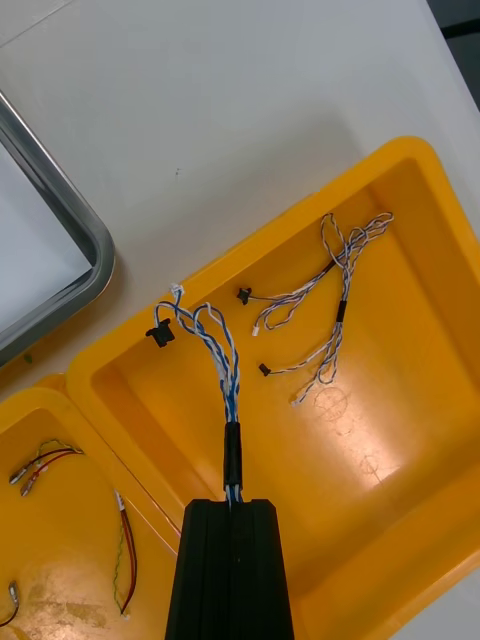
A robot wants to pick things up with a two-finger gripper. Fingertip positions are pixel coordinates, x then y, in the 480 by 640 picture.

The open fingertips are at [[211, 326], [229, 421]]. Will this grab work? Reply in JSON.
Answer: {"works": true}

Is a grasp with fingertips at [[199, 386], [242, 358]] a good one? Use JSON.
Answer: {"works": true}

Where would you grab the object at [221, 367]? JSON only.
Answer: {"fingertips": [[183, 368], [246, 344]]}

